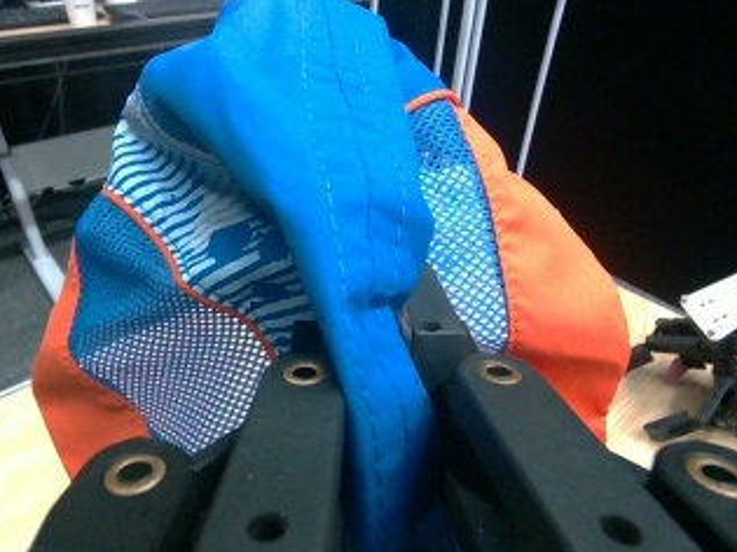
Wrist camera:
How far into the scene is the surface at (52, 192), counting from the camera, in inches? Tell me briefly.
The camera sees the surface at (52, 192) at a depth of 79.3 inches.
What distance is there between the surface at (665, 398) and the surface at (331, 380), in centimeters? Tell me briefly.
A string stretched from the surface at (665, 398) to the surface at (331, 380) would measure 58.1 centimeters.
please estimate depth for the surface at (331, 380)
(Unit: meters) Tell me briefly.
The surface at (331, 380) is at a depth of 0.074 meters.
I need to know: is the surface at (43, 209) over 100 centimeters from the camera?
Yes.
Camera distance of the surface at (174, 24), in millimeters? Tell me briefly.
The z-distance from the camera to the surface at (174, 24) is 1113 millimeters.
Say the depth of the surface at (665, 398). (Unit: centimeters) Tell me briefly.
Measured from the camera, the surface at (665, 398) is 55.1 centimeters away.
